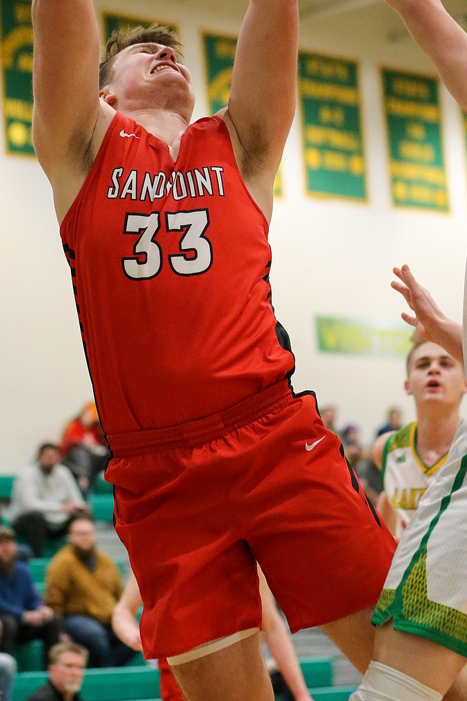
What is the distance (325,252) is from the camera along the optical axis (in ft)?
66.3

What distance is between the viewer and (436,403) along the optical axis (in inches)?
246

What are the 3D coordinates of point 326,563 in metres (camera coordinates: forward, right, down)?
(3.30, 0.21, 0.48)

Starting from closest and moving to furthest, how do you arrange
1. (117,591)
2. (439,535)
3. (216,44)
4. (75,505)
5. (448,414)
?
(439,535), (448,414), (117,591), (75,505), (216,44)

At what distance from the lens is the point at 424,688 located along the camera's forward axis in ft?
9.70

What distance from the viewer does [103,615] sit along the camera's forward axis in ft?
40.6

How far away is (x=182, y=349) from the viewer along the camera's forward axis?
3.38m

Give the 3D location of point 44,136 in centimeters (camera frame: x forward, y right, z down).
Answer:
(356, -47, -54)

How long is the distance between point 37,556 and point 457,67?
12.1 metres

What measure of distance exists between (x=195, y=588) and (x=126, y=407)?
46cm

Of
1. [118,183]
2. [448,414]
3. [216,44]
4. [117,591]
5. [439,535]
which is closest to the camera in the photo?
[439,535]

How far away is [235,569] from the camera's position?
3366 mm

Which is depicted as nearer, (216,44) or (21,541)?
(21,541)

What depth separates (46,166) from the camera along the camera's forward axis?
364 centimetres

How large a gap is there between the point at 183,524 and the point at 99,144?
3.24 feet

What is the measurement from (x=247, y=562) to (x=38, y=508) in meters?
11.9

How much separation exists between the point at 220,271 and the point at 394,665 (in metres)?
1.03

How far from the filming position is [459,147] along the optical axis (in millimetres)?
22384

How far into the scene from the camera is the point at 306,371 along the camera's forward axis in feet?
64.2

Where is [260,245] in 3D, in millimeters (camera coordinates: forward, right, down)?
(3574, 67, -261)

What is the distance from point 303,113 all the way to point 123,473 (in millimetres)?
17161

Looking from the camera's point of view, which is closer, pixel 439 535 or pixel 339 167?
pixel 439 535

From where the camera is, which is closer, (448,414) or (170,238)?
(170,238)
